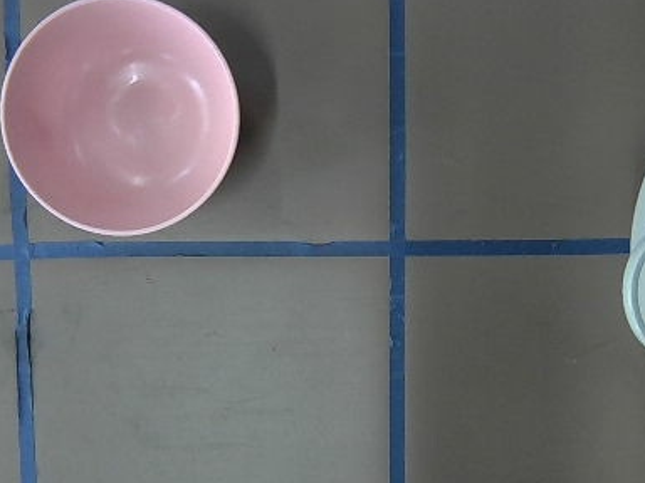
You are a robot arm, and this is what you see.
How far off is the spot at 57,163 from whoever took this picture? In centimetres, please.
~47.3 centimetres

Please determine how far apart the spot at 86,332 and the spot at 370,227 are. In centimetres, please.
~19.4 centimetres

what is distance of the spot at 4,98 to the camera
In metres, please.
~0.446 metres

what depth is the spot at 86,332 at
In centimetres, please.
~50.9 centimetres

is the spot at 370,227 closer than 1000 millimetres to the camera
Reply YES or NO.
YES

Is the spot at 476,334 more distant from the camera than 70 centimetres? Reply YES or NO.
NO

